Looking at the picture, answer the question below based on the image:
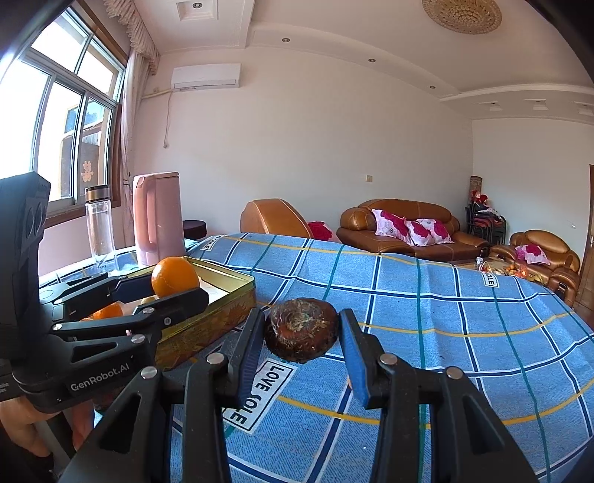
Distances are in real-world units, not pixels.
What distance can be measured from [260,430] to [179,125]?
277.9cm

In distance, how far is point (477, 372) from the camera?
183mm

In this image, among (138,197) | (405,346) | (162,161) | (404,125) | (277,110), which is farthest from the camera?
(404,125)

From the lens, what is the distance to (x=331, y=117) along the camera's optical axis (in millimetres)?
2421

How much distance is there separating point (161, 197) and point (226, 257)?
20.9 centimetres

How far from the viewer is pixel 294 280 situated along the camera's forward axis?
0.407 meters

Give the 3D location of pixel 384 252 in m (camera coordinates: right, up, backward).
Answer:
(0.793, 0.036, -2.027)

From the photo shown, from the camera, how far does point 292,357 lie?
0.100 m

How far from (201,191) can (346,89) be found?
87.74 inches

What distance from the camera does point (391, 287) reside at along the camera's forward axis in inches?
14.12

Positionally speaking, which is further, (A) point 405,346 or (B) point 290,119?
(B) point 290,119

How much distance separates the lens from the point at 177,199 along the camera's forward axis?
0.483 metres

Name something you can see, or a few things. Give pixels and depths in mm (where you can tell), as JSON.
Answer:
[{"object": "orange", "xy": [175, 277], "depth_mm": 140}, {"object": "tray", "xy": [223, 308], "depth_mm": 268}, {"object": "dark brown round fruit", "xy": [302, 335], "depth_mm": 103}, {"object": "clear bottle", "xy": [99, 227]}]

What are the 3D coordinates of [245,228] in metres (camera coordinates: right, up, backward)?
(-0.453, 0.226, -1.853)

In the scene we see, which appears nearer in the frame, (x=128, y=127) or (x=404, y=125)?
(x=128, y=127)

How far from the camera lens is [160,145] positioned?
1.999m

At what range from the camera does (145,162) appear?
2002mm

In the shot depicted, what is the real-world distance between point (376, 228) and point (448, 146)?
2.382 m
